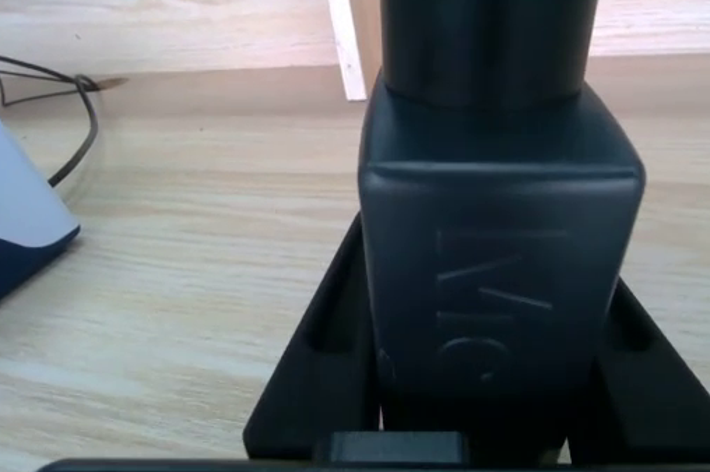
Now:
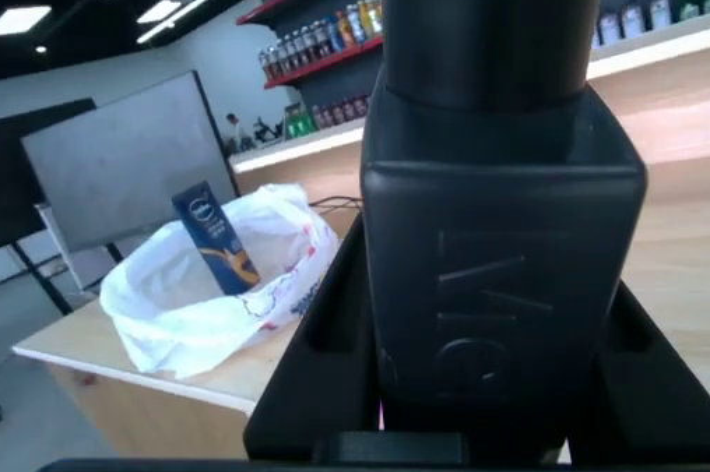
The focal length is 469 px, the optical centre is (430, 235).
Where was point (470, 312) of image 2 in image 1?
on the gripper
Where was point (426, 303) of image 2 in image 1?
on the gripper
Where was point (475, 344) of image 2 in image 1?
on the gripper
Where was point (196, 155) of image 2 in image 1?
out of view
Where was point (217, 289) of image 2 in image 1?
out of view
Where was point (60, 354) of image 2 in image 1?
out of view
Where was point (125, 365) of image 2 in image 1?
out of view
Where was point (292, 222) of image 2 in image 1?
out of view
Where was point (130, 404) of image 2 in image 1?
out of view
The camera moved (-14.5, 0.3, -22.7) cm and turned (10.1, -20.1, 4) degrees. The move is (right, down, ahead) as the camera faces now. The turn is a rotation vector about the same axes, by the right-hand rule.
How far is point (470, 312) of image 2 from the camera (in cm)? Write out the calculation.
Same point in image 1: it moves with the camera, so can't triangulate
Depth ≈ 6.8 cm
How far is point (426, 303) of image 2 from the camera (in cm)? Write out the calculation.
Same point in image 1: it moves with the camera, so can't triangulate
Depth ≈ 6.7 cm
